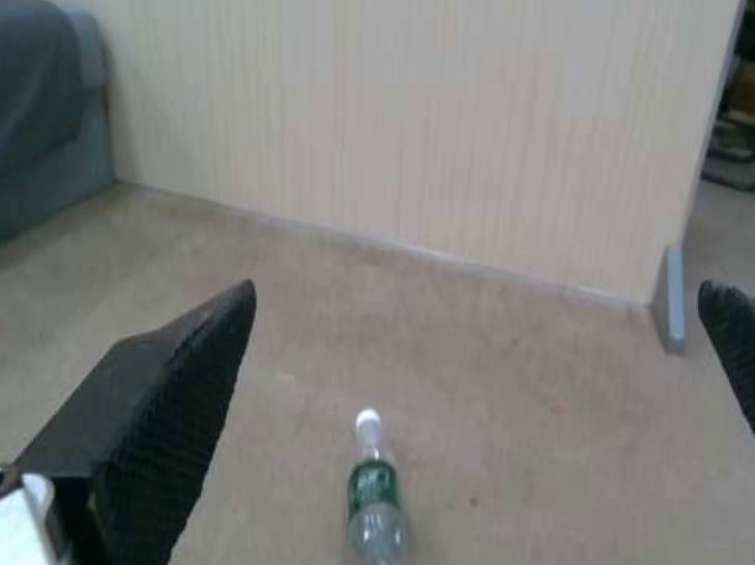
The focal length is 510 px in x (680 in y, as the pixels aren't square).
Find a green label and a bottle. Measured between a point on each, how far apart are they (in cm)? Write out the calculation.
Green label: at (374, 478), depth ~ 52.3 cm
Bottle: at (377, 527), depth ~ 49.3 cm
Gap across the image ~ 2.8 cm
Depth gap = 52.3 - 49.3 = 3.0 cm
Straight-line distance = sqrt(gap across the image**2 + depth gap**2) = sqrt(2.8**2 + 3.0**2) = 4.1 cm
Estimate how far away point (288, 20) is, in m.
1.014
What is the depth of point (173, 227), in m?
1.079
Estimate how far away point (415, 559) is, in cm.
54.6
